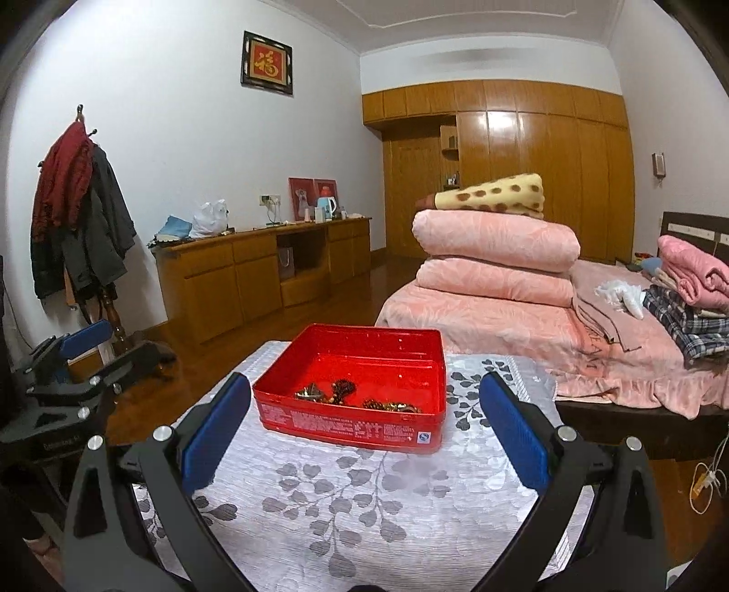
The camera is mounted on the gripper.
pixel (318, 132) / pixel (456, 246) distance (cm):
256
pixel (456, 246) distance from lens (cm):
98
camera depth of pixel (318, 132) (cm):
272
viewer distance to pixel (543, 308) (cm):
85
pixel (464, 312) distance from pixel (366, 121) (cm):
357
